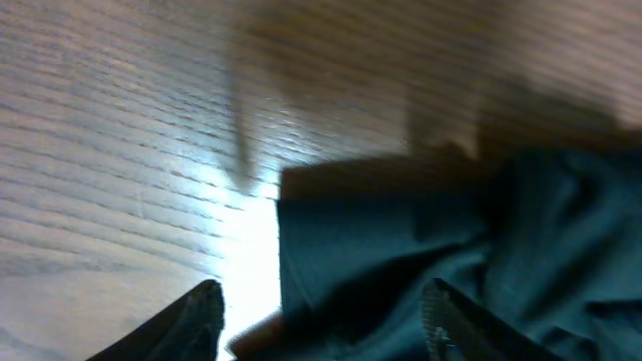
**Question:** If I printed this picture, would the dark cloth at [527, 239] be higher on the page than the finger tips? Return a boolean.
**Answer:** True

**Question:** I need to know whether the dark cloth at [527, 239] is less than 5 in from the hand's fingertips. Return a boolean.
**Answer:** True

